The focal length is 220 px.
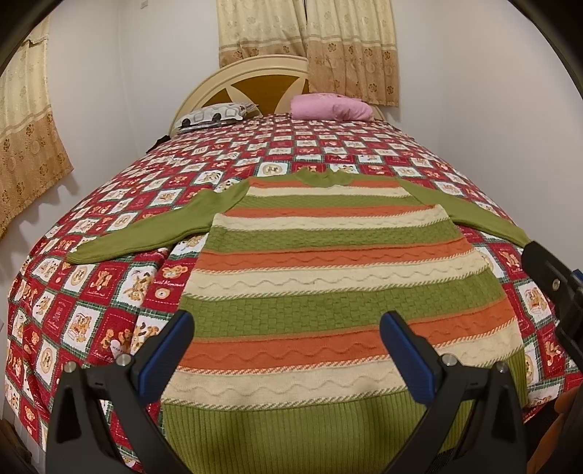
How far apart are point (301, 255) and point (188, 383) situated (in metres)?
0.197

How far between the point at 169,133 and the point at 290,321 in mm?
2165

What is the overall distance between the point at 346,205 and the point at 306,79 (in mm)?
1610

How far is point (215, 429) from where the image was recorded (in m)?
0.138

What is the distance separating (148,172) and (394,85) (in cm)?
189.4

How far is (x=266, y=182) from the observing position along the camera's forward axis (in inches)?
18.77

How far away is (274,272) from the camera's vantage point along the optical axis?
0.261 metres

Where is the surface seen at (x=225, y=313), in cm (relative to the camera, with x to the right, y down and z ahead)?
(-6.3, 6.9, 22.6)

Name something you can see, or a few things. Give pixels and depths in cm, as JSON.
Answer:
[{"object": "cream arched headboard", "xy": [254, 77], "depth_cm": 138.9}]

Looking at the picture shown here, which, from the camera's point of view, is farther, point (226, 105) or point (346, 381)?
point (226, 105)

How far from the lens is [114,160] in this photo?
1504mm

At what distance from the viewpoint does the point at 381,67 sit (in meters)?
1.227

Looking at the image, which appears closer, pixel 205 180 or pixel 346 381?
pixel 346 381

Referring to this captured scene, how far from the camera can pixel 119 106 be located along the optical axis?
1368mm

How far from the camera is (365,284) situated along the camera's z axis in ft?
0.777

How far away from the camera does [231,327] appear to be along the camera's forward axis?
213mm

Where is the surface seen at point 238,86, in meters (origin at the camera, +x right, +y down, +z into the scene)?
(-0.379, -1.322, 1.447)
